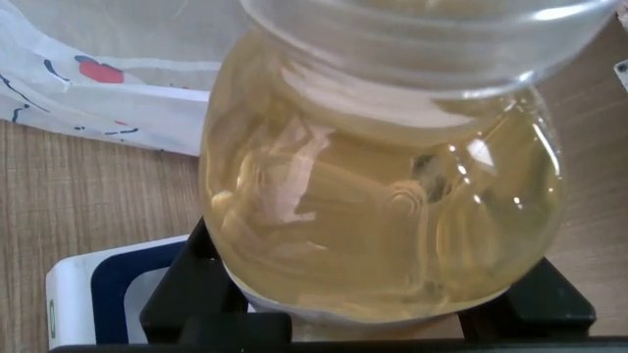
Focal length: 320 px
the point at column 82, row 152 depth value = 22 centimeters
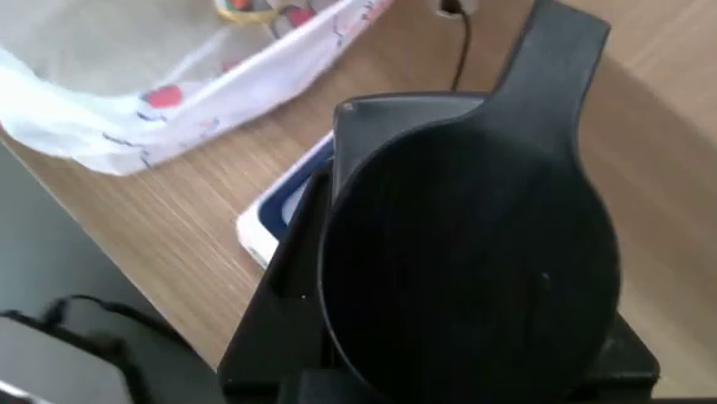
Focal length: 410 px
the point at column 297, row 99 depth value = 36 centimeters
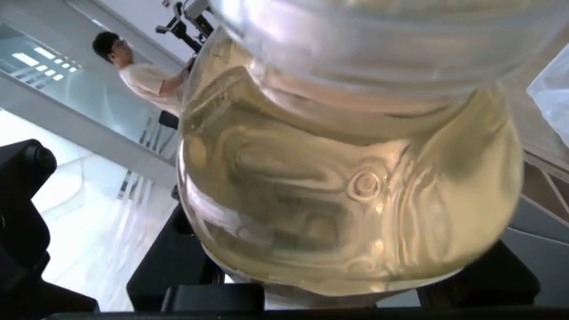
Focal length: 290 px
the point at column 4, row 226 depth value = 17 centimeters
